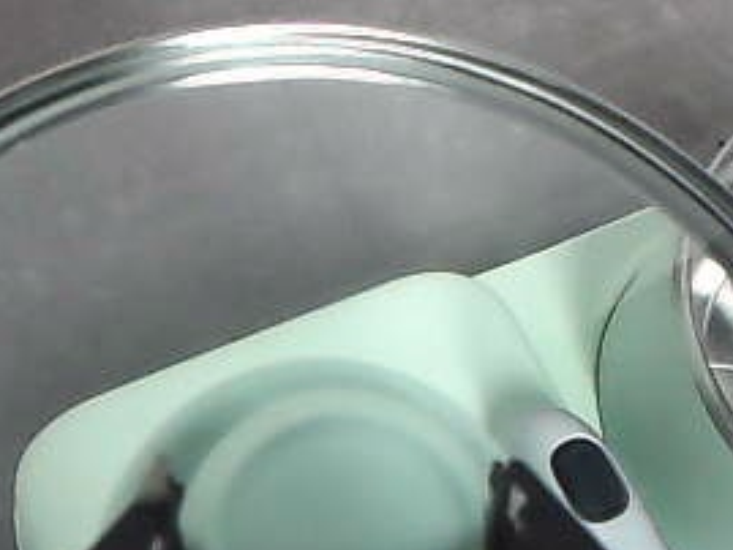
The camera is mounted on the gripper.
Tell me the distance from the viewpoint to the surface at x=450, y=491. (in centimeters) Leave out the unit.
11.8
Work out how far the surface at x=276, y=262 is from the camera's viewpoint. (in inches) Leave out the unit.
19.3
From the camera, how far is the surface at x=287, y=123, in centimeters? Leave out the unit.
51.6
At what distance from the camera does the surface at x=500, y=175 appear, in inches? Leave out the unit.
20.3
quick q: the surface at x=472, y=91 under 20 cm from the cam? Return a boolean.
True
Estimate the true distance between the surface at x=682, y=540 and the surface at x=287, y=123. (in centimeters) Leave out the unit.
23.3
